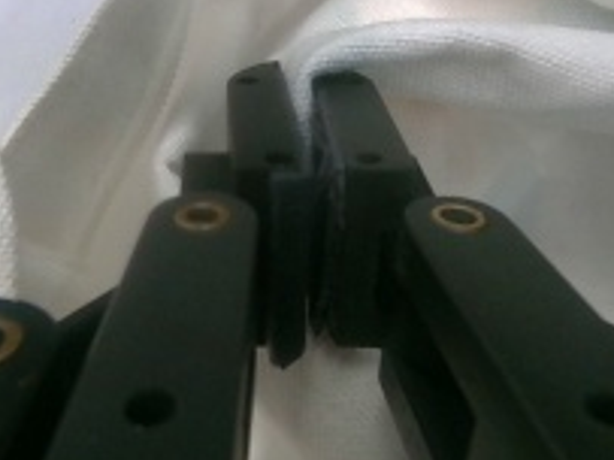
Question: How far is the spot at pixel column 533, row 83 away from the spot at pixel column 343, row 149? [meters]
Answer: ~0.048 m

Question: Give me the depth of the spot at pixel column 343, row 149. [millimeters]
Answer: ~89 mm

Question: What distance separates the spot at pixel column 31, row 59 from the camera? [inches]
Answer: ~7.8 in

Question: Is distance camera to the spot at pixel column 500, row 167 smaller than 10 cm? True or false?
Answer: false

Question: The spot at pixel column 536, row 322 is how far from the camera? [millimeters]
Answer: ~65 mm

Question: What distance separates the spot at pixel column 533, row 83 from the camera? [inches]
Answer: ~4.7 in

